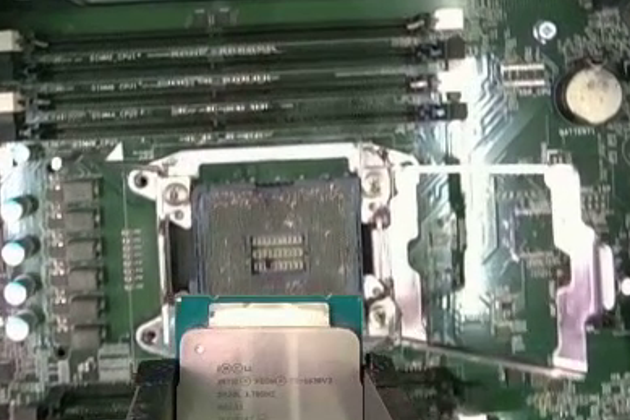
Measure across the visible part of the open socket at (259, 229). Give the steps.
Actual span ~ 6.7 cm
Opposite edges: (172, 229), (363, 229)
Apparent span = 363 - 172 = 191 px
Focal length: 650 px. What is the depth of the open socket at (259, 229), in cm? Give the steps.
Depth = focal length * actual span / apparent span = 650 * 6.7 / 191 = 22.8 cm
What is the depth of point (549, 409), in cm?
22.9
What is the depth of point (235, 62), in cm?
22.6
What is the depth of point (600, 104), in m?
0.22
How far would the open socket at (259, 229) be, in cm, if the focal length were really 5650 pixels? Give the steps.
Depth = focal length * actual span / apparent span = 5650 * 6.7 / 191 = 198.2 cm
